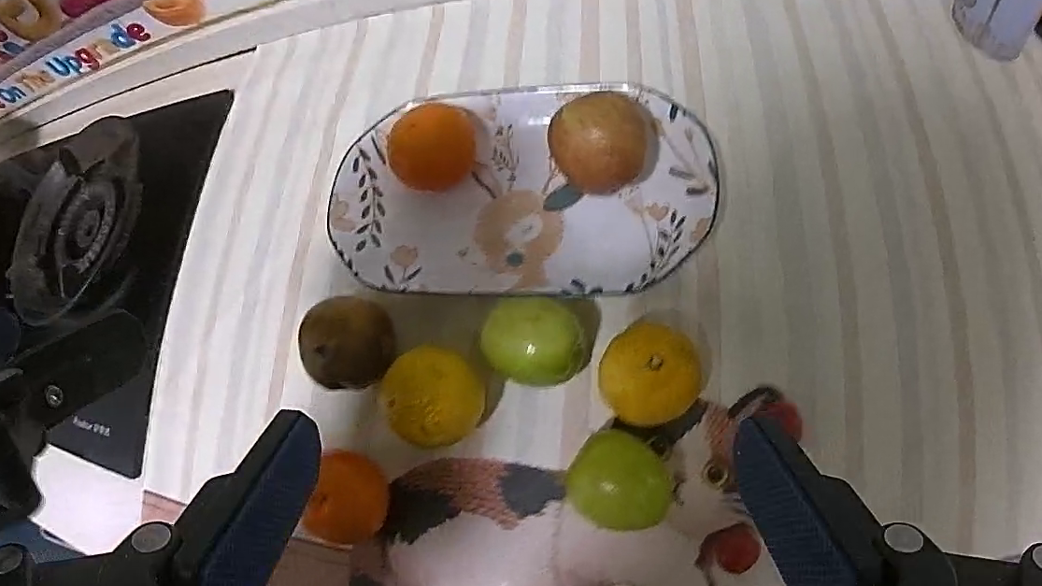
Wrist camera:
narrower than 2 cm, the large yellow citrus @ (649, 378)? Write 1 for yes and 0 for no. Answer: 0
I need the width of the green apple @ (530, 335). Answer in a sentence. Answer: That'd be about 6.0 cm.
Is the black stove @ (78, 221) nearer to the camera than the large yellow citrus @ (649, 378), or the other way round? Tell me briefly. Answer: The large yellow citrus.
